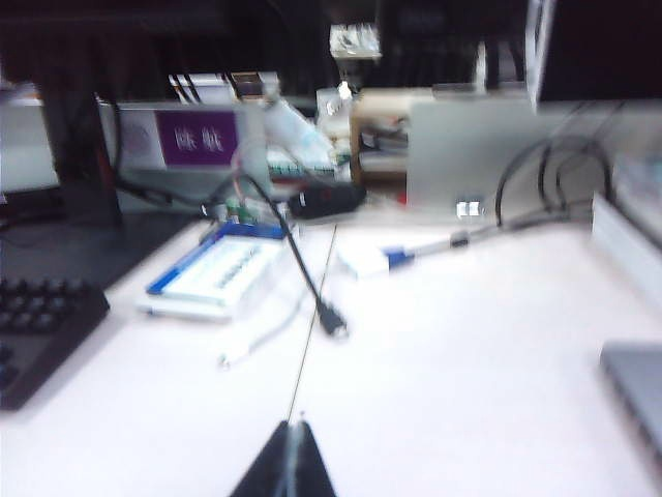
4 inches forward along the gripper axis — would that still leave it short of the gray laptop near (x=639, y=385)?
yes
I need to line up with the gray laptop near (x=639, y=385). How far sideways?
Estimate: 21.5 centimeters to the right.
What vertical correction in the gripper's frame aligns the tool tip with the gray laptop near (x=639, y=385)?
Shift 16.1 centimeters down.
